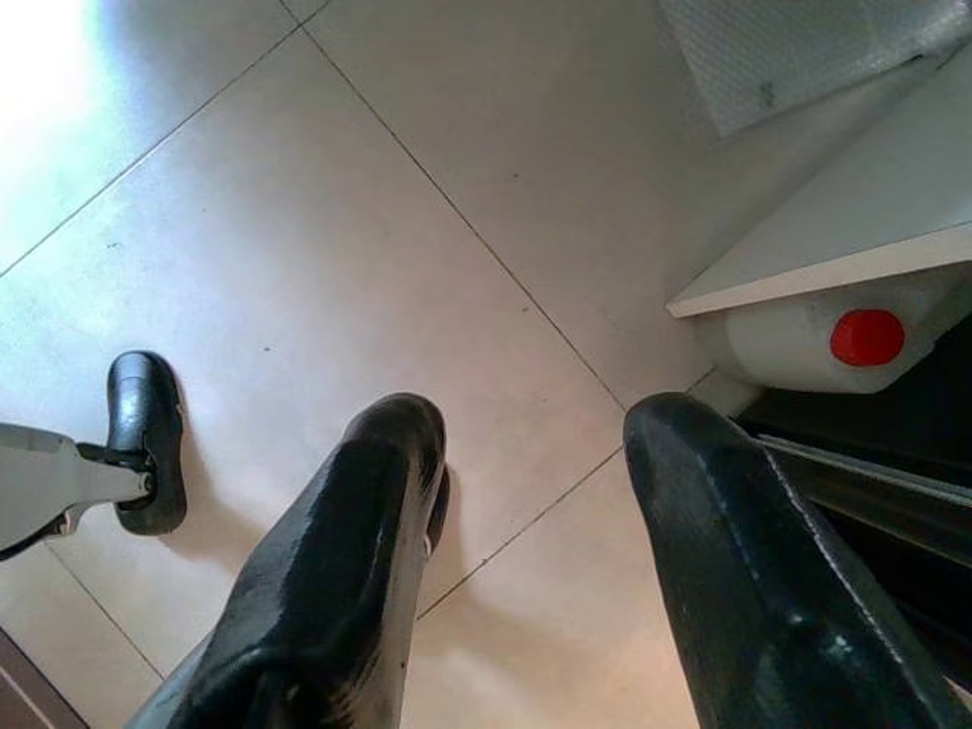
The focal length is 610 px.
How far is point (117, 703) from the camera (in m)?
0.668
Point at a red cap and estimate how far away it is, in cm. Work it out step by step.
Pixel: (869, 334)
Opposite edges: (867, 310), (867, 365)
Apparent size = 365 - 310 = 55 px
Real size ~ 3.9 cm
Distance from the camera = focal length * real size / apparent size = 610 * 3.9 / 55 = 43.3 cm
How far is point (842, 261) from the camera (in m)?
0.378
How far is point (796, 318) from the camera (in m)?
0.470
